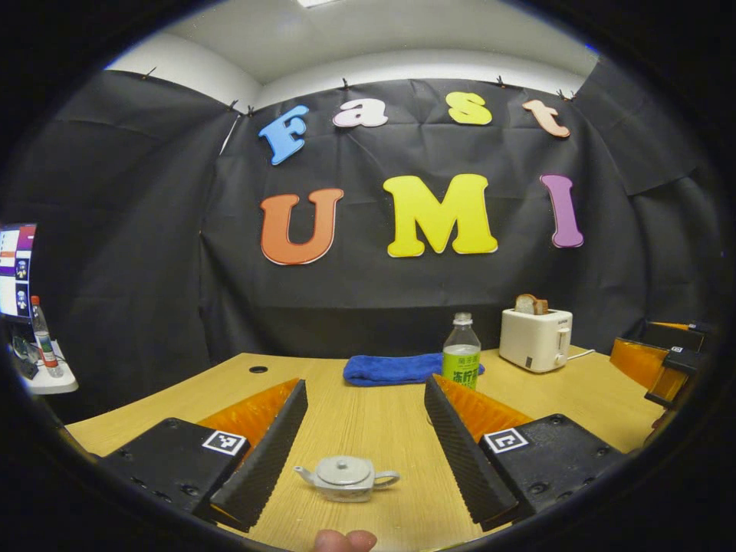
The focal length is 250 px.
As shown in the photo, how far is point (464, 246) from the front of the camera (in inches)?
26.51

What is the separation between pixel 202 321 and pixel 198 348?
119 millimetres

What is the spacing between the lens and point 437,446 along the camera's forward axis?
10.05 inches

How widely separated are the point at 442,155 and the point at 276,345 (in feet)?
3.01

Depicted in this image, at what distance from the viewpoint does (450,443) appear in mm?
84

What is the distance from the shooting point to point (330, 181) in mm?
784

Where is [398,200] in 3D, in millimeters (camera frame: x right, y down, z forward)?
(94, -266, 724)

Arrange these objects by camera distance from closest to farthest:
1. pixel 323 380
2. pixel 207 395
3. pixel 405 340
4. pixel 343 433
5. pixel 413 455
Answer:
pixel 413 455
pixel 343 433
pixel 207 395
pixel 323 380
pixel 405 340

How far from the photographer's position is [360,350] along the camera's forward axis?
2.298 ft

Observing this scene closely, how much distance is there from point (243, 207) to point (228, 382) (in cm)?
69.3

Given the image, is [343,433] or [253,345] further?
[253,345]

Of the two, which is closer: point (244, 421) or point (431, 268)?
point (244, 421)

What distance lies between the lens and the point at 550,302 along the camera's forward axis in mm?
607

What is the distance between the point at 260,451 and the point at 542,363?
561 mm

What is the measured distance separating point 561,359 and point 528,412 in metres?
0.19

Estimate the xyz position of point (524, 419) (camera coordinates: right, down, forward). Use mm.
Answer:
(72, 74, 76)

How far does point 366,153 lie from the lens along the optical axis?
76.1cm

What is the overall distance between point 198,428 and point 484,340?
0.74 m

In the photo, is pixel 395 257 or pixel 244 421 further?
pixel 395 257

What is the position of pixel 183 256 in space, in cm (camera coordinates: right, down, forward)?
(-67.7, -8.8, 71.4)

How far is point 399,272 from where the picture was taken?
0.70 m

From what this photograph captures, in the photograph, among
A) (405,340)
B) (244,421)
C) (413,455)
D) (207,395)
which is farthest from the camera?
(405,340)

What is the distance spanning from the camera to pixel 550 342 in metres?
0.40
